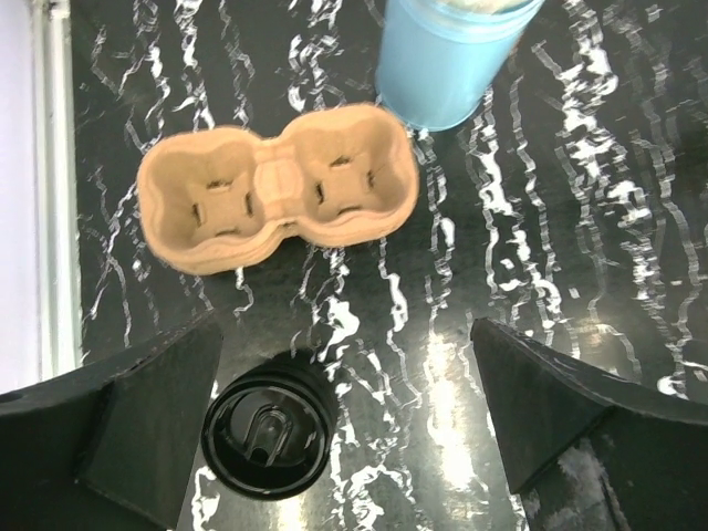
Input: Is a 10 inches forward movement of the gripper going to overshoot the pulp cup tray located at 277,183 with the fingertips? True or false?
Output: True.
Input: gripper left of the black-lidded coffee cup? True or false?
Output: False.
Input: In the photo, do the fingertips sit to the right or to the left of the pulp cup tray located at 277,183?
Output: Right.
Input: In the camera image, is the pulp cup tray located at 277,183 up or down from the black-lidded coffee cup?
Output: Up.
